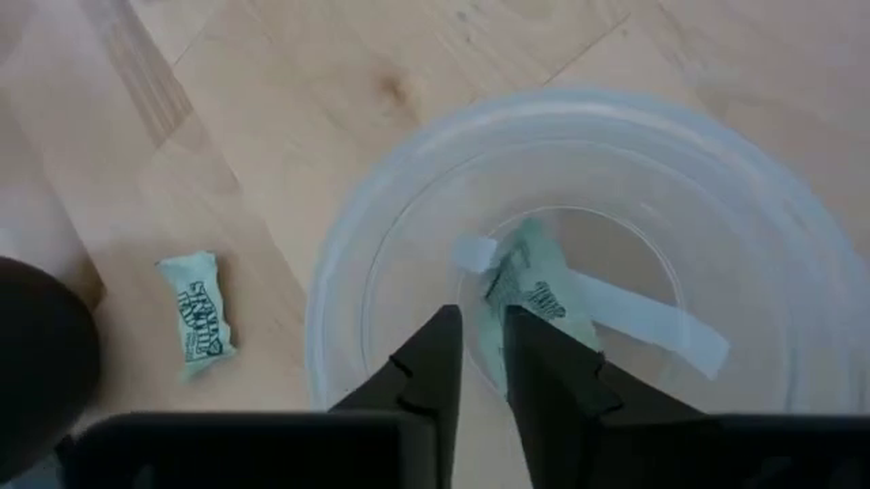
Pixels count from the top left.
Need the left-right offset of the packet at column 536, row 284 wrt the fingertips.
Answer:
Approximately 0.016 meters right.
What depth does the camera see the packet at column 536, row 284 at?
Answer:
Somewhere near 0.119 meters.
